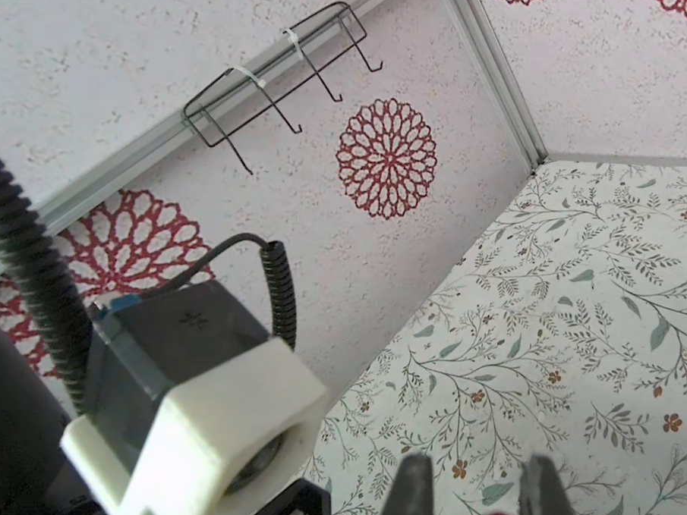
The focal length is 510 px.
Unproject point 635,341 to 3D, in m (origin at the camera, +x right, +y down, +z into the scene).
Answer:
(0.291, 0.082, 0.469)

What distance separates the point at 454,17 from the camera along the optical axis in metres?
0.77

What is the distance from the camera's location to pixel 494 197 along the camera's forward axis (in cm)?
87.1

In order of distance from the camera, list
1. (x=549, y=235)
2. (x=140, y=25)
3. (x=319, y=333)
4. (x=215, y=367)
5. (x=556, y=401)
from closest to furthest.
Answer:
(x=215, y=367) < (x=556, y=401) < (x=140, y=25) < (x=549, y=235) < (x=319, y=333)

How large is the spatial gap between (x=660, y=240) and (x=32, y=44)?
0.70 m

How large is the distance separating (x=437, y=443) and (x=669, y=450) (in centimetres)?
23.8

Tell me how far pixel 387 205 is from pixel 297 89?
212 mm

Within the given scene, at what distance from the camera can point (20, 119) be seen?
0.60 m

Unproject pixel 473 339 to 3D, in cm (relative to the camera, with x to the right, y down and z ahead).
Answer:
(16.2, 9.5, 62.6)

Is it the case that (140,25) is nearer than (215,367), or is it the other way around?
(215,367)

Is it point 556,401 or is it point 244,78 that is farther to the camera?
point 244,78

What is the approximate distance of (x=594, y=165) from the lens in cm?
71.3

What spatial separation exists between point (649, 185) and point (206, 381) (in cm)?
65.4

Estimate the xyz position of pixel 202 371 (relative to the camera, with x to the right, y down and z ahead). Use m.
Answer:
(-0.028, 0.022, 0.125)

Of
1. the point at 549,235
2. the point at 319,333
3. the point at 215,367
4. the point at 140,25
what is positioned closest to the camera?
the point at 215,367

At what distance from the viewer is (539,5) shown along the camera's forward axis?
2.162 feet

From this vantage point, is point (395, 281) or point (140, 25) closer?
point (140, 25)

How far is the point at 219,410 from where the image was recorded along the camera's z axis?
0.12 m

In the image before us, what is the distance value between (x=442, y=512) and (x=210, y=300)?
0.43m

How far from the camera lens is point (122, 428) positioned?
132 mm

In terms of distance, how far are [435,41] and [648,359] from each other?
21.34 inches

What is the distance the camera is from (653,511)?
0.36 m

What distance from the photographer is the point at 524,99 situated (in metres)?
0.82
